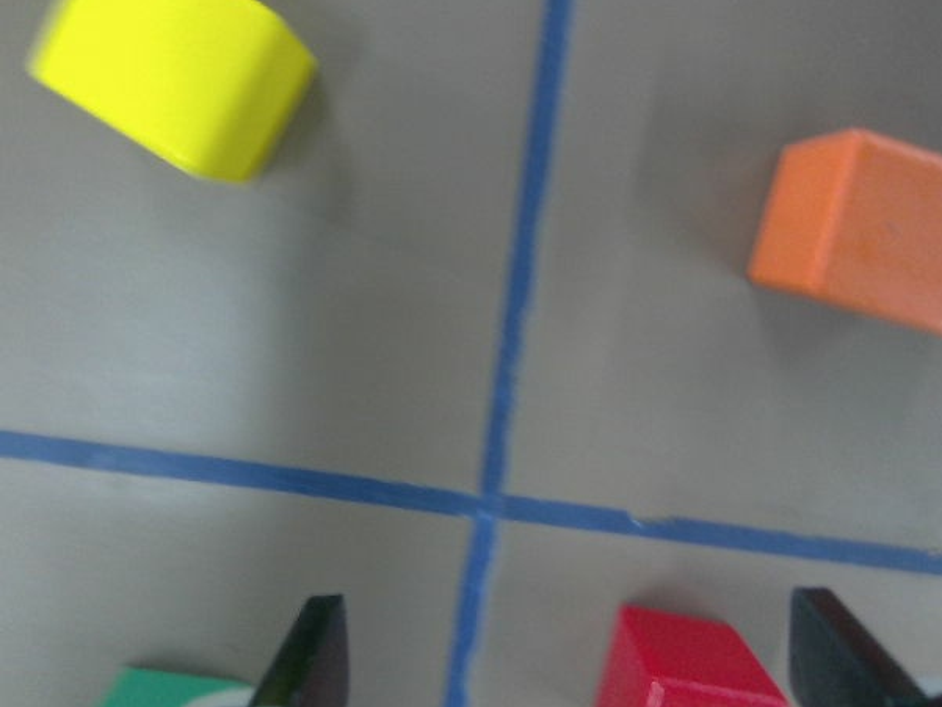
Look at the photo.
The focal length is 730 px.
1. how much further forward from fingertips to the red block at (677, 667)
84 mm forward.
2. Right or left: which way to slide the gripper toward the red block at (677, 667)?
Right!
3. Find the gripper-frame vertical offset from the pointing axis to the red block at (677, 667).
62 mm down.
